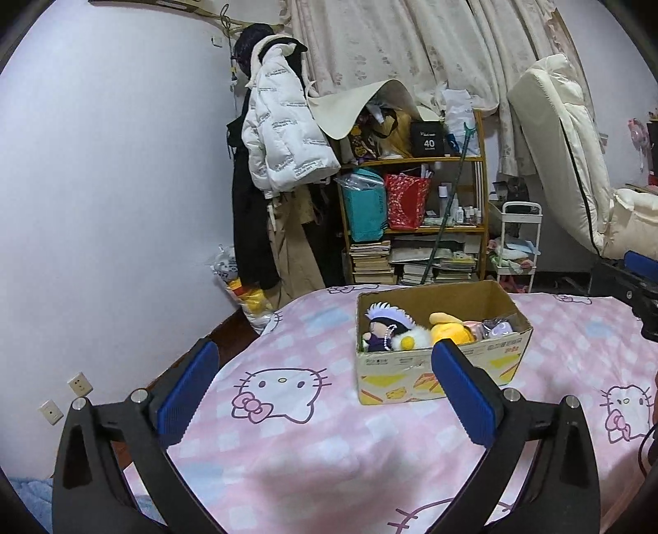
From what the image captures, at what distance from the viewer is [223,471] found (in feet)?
0.766

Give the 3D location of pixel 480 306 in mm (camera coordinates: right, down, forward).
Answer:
(275, 69, 389)

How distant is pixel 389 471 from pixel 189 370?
0.932ft

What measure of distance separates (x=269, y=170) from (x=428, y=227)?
0.739 m

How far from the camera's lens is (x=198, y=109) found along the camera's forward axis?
1005 millimetres

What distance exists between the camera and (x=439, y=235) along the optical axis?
0.981 meters

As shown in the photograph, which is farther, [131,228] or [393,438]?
[131,228]

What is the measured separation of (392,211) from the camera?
1.116m

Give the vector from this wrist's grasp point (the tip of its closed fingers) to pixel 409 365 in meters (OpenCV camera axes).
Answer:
(0.102, 0.084, 0.149)

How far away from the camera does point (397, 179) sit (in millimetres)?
1048

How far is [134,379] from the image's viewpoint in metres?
0.788

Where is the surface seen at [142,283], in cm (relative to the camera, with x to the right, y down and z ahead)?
(-76.6, 6.7, 86.4)

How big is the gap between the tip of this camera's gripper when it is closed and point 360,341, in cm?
20.3

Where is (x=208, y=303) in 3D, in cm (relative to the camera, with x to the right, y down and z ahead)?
(-59.3, 18.3, 118.5)

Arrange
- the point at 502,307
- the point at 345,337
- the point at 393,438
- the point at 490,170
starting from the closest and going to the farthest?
the point at 393,438 < the point at 502,307 < the point at 345,337 < the point at 490,170

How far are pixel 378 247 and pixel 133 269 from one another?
3.612ft

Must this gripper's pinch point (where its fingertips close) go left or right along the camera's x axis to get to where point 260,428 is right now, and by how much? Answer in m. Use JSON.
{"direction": "left", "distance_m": 0.096}

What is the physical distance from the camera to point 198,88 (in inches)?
38.30

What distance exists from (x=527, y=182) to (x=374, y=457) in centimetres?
145.0

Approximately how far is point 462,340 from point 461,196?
111.6cm

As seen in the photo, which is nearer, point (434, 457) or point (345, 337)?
point (434, 457)

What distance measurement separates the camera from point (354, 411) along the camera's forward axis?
0.319 meters

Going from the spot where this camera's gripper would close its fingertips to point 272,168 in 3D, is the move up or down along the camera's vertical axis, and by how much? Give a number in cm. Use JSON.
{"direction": "up", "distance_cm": 41.1}

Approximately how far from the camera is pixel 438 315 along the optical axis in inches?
13.23

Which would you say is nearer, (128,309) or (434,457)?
(434,457)

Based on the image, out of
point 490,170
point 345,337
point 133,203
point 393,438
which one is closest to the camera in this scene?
point 393,438

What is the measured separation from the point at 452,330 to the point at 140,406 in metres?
0.353
